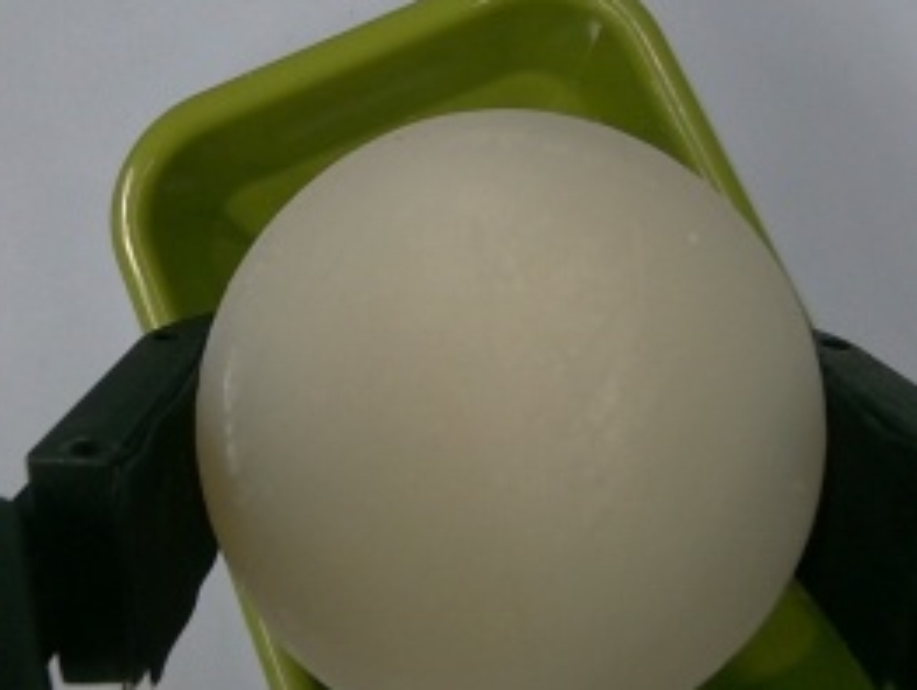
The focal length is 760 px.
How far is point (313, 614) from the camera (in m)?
0.074
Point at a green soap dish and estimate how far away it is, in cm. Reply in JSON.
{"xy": [533, 36], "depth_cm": 12.8}
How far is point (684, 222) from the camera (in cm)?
7.3
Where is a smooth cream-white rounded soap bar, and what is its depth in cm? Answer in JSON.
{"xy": [512, 411], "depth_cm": 7.0}
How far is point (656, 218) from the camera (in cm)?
7.2
